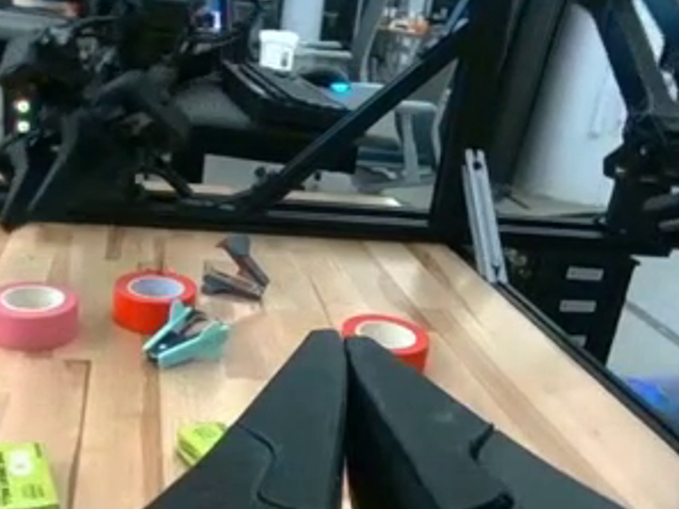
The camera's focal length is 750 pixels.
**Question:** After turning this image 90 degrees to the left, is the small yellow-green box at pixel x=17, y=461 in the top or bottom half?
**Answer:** Bottom

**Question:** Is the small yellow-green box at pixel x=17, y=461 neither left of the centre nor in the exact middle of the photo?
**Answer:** No

